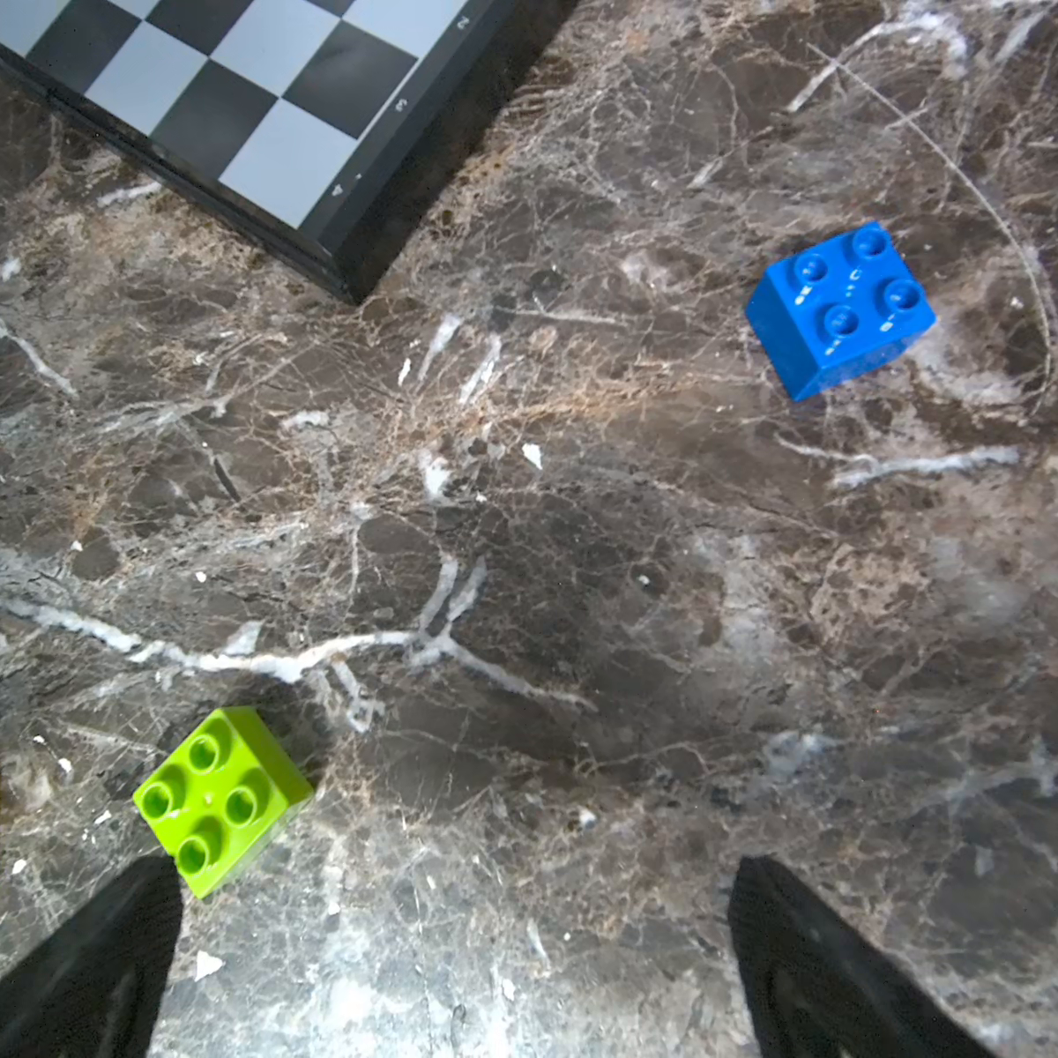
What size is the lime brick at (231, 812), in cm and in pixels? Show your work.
Real size: about 3.3 cm
Edge pixels: (180, 746), (260, 849)
Apparent size = sqrt((260 - 180)^2 + (849 - 746)^2) = 130 px
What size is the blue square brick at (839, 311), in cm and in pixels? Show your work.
Real size: about 3.5 cm
Edge pixels: (808, 250), (869, 371)
Apparent size = sqrt((869 - 808)^2 + (371 - 250)^2) = 136 px
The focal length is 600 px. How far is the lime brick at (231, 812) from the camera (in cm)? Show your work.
Distance from the camera = focal length * real size / apparent size = 600 * 3.3 / 130 = 15.2 cm
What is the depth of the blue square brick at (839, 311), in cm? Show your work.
Distance from the camera = focal length * real size / apparent size = 600 * 3.5 / 136 = 15.4 cm
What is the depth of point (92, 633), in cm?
19.1
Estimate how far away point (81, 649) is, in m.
0.191
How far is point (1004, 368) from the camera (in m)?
0.169
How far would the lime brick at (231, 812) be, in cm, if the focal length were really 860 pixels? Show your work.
Distance from the camera = focal length * real size / apparent size = 860 * 3.3 / 130 = 21.8 cm
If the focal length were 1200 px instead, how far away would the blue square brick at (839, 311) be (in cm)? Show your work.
Distance from the camera = focal length * real size / apparent size = 1200 * 3.5 / 136 = 30.9 cm
